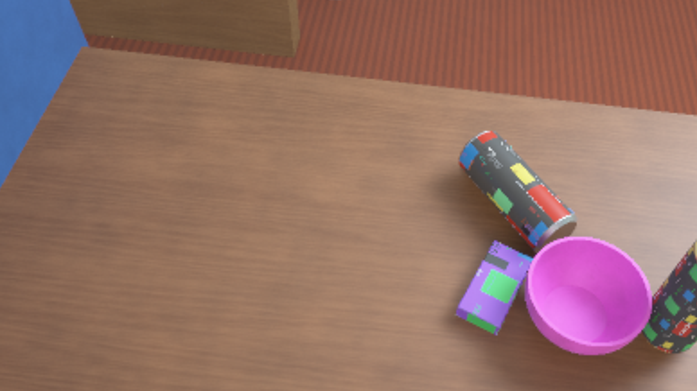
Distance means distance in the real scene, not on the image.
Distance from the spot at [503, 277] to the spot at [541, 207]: 7.6 centimeters
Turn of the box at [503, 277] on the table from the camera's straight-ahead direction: 32°
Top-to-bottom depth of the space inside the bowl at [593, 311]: 4.8 centimeters
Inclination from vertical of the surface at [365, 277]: 90°
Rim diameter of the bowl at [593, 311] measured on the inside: 10.4 centimeters
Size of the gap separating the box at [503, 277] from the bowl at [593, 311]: 0.8 centimeters
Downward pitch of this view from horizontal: 53°
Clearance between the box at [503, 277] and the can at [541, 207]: 0.9 centimeters
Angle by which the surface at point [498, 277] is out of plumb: 90°
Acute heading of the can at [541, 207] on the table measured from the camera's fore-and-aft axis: 29°
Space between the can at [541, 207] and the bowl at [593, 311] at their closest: 1.1 centimeters
